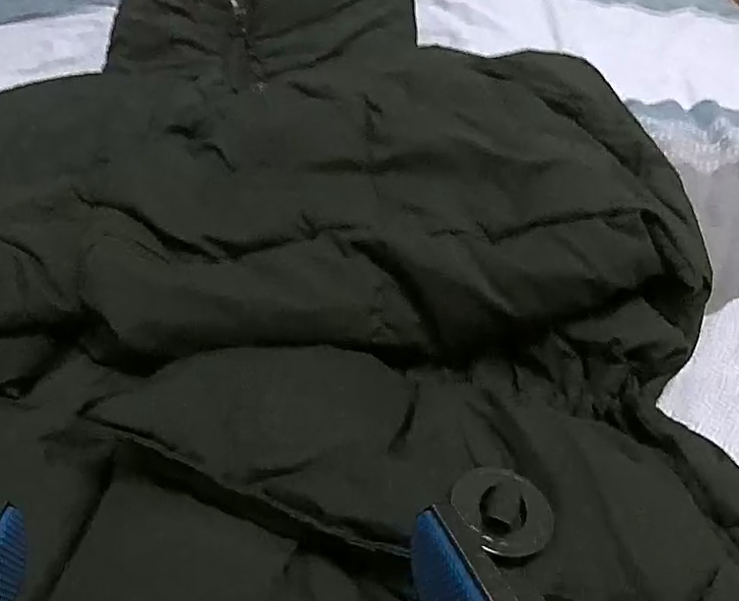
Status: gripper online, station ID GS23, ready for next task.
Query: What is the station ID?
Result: GS23
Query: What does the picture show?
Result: A dark puffer jacket lies on a white and grey patterned cloth, with blue gripper tips and a dark round disc near the bottom edge.
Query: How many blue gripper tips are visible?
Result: There are two blue gripper tips.
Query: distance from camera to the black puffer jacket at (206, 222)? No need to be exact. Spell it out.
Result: twenty-four centimetres
